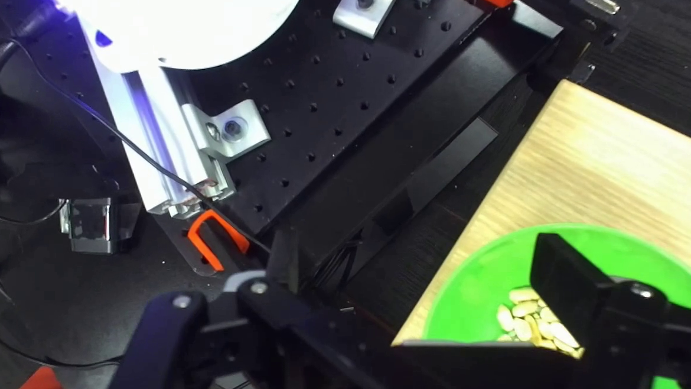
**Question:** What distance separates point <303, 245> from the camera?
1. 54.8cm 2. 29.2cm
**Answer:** 2. 29.2cm

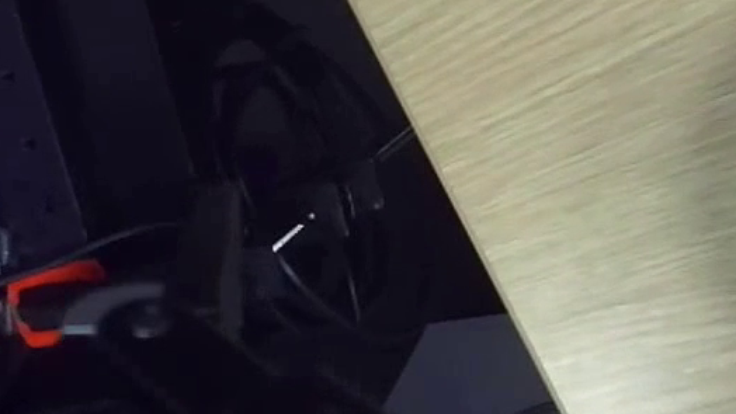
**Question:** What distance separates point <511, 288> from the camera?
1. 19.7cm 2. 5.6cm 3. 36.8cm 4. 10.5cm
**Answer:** 3. 36.8cm

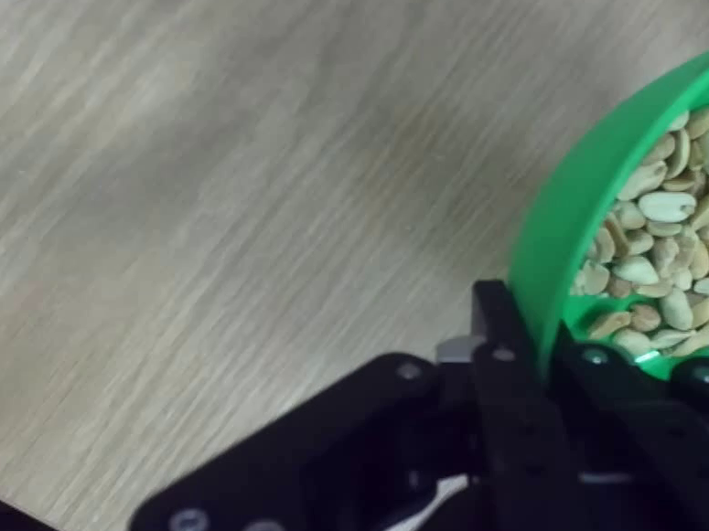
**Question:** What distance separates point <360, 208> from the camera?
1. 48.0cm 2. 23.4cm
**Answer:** 2. 23.4cm

